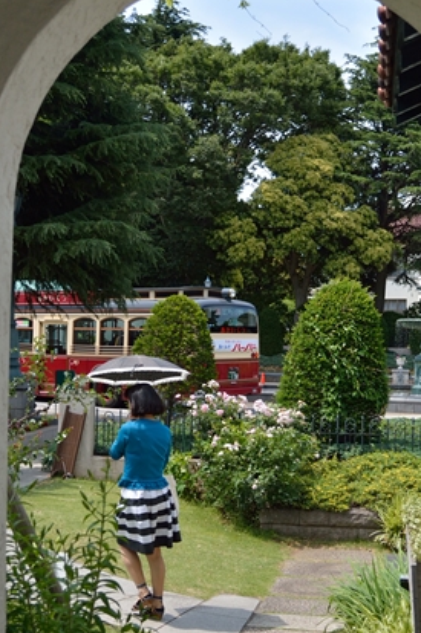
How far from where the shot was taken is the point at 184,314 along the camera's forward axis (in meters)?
16.1

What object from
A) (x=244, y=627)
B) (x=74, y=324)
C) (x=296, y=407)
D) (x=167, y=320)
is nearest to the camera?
(x=244, y=627)

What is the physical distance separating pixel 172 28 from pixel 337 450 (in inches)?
1038

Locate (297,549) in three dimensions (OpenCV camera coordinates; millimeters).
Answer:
(866, 2317, 9915)

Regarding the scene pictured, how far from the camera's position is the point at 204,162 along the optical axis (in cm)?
3173

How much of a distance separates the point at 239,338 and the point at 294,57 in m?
12.9

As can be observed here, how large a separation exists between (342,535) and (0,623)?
7132mm

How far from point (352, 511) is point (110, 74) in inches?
407

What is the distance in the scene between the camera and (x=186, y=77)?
32744 mm

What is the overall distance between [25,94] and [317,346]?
9.35m

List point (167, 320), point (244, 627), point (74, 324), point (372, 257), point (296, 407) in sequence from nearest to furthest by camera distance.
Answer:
point (244, 627), point (296, 407), point (167, 320), point (74, 324), point (372, 257)

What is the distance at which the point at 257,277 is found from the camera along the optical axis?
3391 cm

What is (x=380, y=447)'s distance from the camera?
12.1m

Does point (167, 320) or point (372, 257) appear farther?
point (372, 257)

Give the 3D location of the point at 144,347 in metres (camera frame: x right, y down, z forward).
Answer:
(-1.04, 0.50, 16.05)

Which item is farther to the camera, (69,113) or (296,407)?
(69,113)

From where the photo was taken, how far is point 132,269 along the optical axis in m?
18.1

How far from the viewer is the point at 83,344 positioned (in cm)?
2347

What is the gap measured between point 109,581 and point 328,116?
102 feet

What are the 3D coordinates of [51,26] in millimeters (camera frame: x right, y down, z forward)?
(-514, -939, 3306)

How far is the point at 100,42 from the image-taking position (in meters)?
17.0

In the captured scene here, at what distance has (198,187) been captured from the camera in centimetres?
3208

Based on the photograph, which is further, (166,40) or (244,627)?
(166,40)
